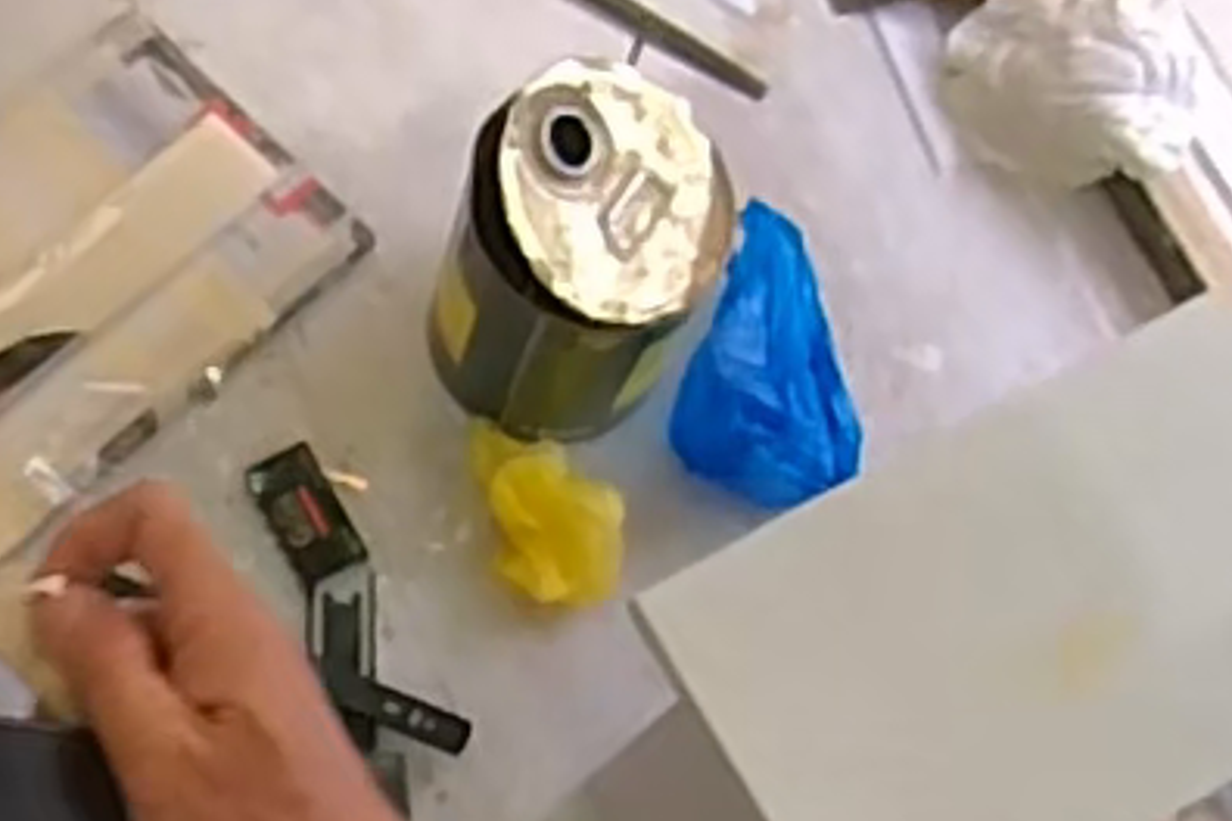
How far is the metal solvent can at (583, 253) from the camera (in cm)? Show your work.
Endpoints: (580, 61), (580, 445)
Actual size: about 23.9 cm
Size in pixels = 445 - 61 = 384 px
Focal length: about 1770 px
Distance = focal length * actual size / size in pixels = 1770 * 23.9 / 384 = 110.2 cm
